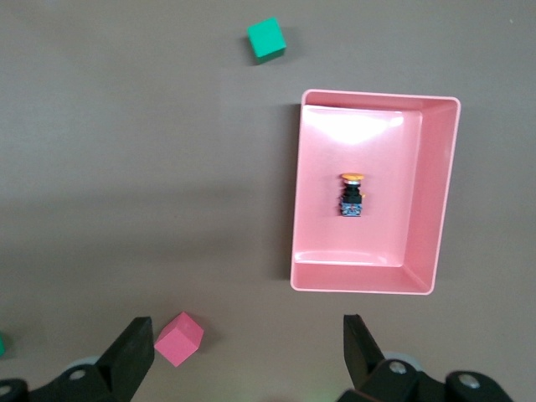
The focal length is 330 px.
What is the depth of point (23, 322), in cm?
65.9
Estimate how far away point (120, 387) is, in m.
0.12
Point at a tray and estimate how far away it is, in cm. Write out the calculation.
Location: (440, 193)
Opposite edges: (368, 292), (381, 94)
Span in the image = sqrt((381 - 368)^2 + (292 - 94)^2) = 198 px
True span: about 32.8 cm
Depth = focal length * true span / span in the image = 330 * 32.8 / 198 = 54.7 cm
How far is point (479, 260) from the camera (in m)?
0.64
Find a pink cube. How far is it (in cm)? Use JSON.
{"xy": [178, 337], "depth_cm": 59.9}
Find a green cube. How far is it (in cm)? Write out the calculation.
Location: (265, 38)
Opposite edges: (259, 23), (273, 57)
Span in the image = sqrt((273 - 259)^2 + (57 - 23)^2) = 37 px
True span: about 5.7 cm
Depth = focal length * true span / span in the image = 330 * 5.7 / 37 = 50.8 cm
